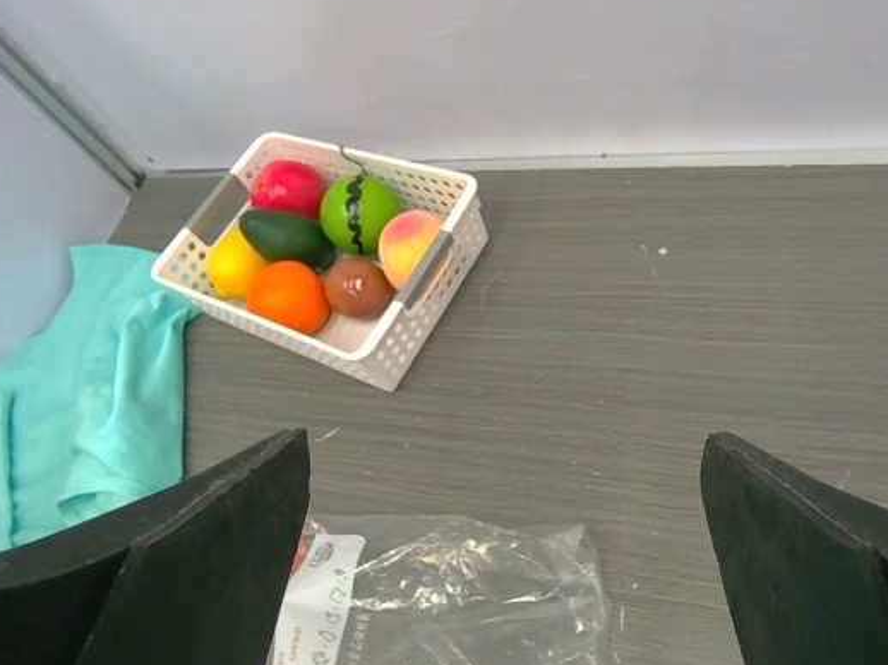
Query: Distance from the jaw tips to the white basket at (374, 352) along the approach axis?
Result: about 28.9 cm
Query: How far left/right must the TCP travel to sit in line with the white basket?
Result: 11.3 cm to the left
